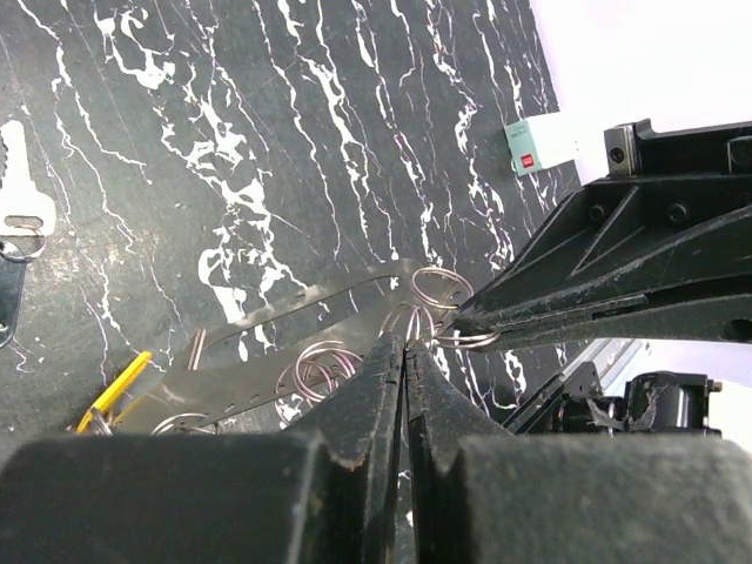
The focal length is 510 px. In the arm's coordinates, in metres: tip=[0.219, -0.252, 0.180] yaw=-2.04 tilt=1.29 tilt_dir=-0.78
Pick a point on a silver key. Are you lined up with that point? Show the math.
Silver key: pixel (15, 202)
Spot straight below the gripper: (169, 379)
Error right in the picture ≈ -0.077 m
Error up in the picture ≈ 0.071 m
Picture right, in the arm's axes = (cos(yaw), sin(yaw)) = (cos(-2.04), sin(-2.04)) = (-0.452, -0.892)
Picture up, in the arm's axes = (-sin(yaw), cos(yaw)) = (0.892, -0.452)
Move = error right * picture right + error up * picture up = -0.077 * (-0.452, -0.892) + 0.071 * (0.892, -0.452) = (0.098, 0.037) m
Goal = tip + move = (0.219, -0.252) + (0.098, 0.037) = (0.317, -0.215) m
Length of the move = sqrt(0.098^2 + 0.037^2) = 0.105 m
Lined up (within 0.02 m)? 0.105 >= 0.02, so no
